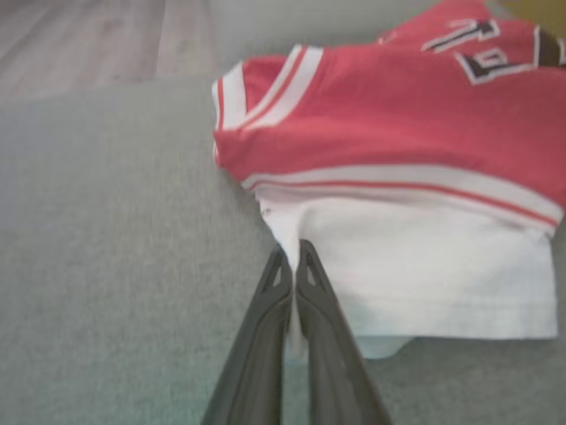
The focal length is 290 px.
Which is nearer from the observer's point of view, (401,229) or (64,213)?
(401,229)

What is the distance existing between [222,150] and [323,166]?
0.168ft

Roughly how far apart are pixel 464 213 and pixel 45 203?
0.22 metres

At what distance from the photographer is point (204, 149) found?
183 mm

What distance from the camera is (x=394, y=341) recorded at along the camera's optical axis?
0.11 metres

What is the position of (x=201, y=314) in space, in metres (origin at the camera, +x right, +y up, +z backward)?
(-0.033, -0.042, -0.117)

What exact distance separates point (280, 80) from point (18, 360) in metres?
0.18

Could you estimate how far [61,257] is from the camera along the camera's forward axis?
0.452 ft

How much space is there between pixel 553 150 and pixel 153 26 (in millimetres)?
1661

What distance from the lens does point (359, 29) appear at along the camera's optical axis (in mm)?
456

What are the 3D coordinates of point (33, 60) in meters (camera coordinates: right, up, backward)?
(-1.012, 0.617, -1.177)

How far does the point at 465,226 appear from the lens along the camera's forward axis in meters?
0.13

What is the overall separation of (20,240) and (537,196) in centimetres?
25.7

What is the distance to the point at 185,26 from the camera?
1.36 m

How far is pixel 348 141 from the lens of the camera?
0.460ft

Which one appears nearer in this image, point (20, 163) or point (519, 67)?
point (519, 67)

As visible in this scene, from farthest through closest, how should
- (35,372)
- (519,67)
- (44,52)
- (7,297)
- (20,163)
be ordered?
(44,52)
(20,163)
(519,67)
(7,297)
(35,372)

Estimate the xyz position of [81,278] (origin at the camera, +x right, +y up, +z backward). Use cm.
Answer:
(-9.1, -3.0, -13.0)

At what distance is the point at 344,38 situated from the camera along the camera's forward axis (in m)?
0.45

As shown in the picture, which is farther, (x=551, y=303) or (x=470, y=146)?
(x=470, y=146)

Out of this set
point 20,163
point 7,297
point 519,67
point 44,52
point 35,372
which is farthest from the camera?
point 44,52

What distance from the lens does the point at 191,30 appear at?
4.360 feet

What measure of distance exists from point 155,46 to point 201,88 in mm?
1233
